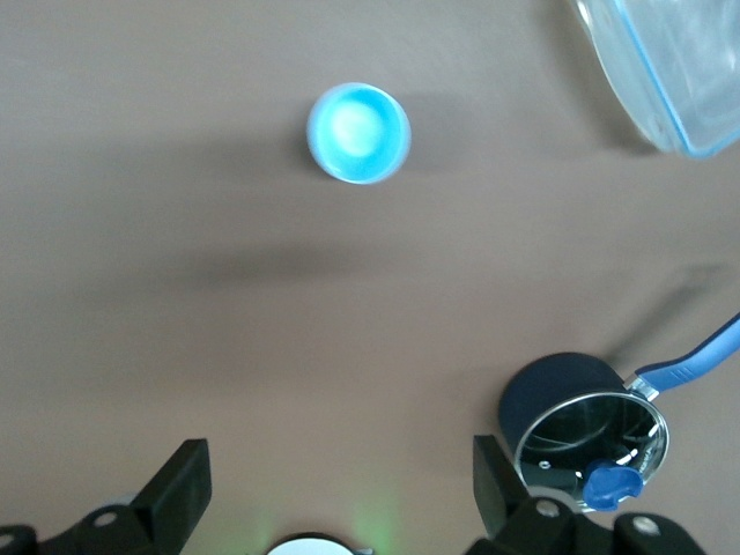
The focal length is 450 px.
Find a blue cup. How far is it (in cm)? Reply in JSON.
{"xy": [359, 130], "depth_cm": 41.9}
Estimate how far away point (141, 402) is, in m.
0.542
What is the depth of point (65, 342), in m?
0.508
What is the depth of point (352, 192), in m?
0.453
